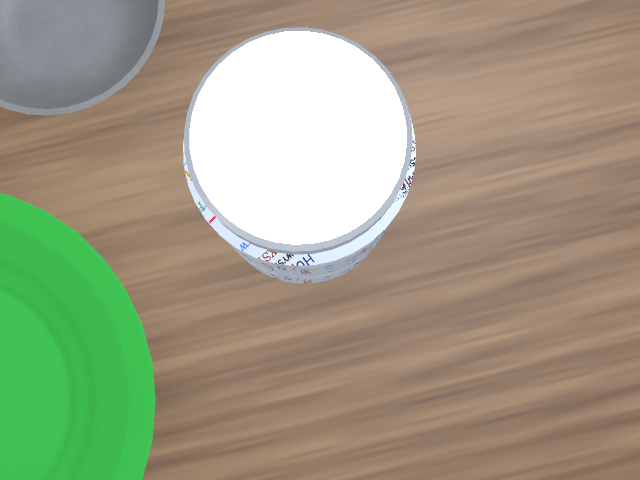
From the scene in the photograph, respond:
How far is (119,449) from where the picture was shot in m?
0.371

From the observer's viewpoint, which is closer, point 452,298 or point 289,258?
point 289,258

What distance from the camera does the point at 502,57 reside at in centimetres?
40.7

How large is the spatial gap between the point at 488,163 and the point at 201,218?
0.140 metres

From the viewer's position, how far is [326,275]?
35.2 cm

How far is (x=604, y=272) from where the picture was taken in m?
0.395

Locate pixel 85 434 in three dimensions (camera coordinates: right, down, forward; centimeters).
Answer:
(-10.6, 8.8, 37.9)

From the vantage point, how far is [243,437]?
38.7 centimetres

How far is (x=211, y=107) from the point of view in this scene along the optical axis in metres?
0.268

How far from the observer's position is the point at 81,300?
38.1 centimetres

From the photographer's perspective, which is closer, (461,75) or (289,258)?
(289,258)

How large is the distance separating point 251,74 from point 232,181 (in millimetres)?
35

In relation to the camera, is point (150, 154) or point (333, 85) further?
point (150, 154)

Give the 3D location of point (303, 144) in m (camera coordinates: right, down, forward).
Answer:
(-0.005, -0.031, 0.266)

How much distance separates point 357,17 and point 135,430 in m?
0.221

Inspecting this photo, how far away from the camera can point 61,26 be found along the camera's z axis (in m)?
0.404

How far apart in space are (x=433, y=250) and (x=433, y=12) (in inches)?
4.62
